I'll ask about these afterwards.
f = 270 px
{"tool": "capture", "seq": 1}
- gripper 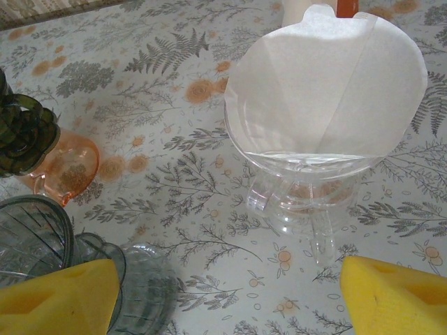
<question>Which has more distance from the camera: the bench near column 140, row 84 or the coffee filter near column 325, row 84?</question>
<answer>bench</answer>
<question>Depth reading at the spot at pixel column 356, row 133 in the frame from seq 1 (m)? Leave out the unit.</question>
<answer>0.177</answer>
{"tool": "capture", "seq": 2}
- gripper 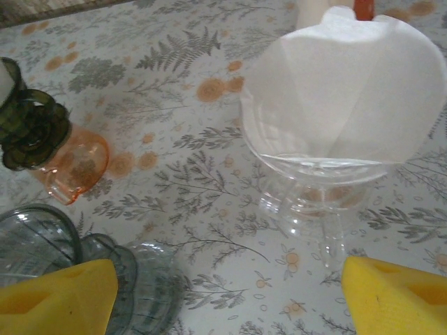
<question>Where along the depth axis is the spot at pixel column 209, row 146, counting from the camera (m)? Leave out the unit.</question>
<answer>0.374</answer>
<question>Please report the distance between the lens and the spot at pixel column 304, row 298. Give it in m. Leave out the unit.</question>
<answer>0.270</answer>
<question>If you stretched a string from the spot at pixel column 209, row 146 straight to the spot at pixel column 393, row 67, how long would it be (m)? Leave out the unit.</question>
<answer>0.250</answer>
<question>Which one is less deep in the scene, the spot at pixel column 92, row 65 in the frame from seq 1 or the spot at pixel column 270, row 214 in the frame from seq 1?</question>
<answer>spot at pixel column 270, row 214 in the frame from seq 1</answer>
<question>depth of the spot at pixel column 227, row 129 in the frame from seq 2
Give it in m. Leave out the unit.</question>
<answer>0.379</answer>
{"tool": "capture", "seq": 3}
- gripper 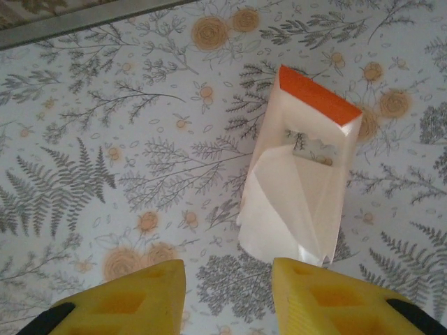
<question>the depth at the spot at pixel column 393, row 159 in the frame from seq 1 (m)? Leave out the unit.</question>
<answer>0.305</answer>
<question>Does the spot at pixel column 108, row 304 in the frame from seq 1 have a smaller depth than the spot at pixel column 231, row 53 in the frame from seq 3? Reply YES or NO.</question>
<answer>YES.</answer>
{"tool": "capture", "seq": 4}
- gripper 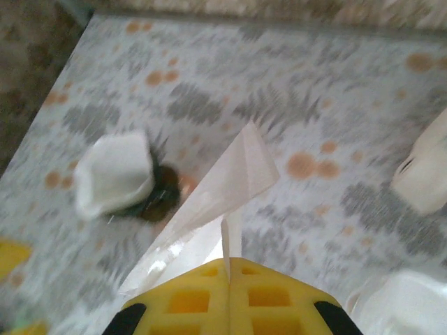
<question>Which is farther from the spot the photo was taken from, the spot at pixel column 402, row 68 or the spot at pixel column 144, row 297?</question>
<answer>spot at pixel column 402, row 68</answer>
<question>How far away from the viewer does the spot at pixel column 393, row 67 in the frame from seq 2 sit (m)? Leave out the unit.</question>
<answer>0.158</answer>
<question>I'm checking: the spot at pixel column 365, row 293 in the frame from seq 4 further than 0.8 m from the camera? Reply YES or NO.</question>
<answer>NO.</answer>
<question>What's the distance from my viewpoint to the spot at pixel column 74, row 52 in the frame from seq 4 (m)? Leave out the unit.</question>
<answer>0.693</answer>
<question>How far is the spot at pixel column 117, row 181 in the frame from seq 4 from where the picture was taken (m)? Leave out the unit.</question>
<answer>0.357</answer>
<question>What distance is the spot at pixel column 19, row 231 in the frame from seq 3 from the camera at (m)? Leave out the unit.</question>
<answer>0.292</answer>
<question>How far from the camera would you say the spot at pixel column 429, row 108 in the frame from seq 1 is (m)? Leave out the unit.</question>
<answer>0.319</answer>
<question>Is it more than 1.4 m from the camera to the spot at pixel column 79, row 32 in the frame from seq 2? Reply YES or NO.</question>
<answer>NO.</answer>
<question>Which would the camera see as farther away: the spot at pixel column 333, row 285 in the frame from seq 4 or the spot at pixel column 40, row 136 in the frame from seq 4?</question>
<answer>spot at pixel column 40, row 136 in the frame from seq 4</answer>
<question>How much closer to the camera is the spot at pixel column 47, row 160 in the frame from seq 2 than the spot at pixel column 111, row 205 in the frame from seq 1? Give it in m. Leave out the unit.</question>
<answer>0.057</answer>
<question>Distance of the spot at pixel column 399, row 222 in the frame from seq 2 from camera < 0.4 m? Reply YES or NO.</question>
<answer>YES.</answer>
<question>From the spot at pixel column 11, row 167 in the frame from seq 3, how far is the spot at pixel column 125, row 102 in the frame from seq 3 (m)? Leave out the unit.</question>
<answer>0.148</answer>
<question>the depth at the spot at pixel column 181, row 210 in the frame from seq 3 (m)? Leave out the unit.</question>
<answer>0.280</answer>
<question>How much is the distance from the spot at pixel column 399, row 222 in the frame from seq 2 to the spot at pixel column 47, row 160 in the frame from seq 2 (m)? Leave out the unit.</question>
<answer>0.392</answer>
